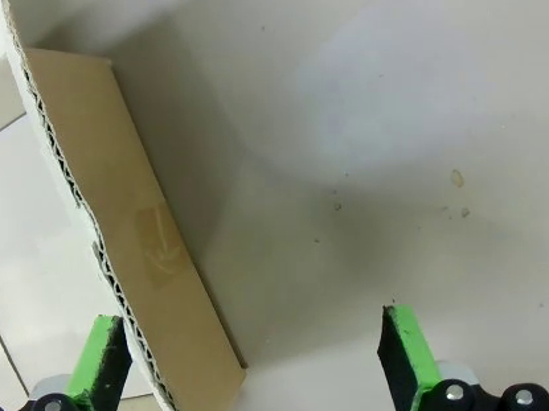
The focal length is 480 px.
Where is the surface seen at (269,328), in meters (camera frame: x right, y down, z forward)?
(-0.003, 0.087, 0.331)

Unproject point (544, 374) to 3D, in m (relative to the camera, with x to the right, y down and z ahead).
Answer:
(0.197, 0.122, 0.295)

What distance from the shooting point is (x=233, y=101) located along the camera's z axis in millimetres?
303

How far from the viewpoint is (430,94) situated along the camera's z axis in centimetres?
27.7

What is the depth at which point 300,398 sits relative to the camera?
1.109 feet

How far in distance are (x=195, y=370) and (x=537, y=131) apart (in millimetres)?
260

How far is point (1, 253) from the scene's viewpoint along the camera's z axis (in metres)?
0.374

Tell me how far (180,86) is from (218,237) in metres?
0.105

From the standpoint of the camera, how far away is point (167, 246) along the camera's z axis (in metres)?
0.308

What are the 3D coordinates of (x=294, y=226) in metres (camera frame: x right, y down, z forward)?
(0.013, 0.014, 0.312)

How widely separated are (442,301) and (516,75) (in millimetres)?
152

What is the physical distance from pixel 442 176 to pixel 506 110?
0.190ft

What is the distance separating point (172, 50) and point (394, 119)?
0.152 m

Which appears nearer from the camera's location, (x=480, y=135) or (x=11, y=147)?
(x=480, y=135)

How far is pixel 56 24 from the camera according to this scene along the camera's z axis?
31.9cm

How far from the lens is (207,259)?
1.084 ft

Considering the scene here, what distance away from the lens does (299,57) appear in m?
0.289

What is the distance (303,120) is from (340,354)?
0.532ft

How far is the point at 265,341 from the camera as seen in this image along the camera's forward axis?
0.334 m
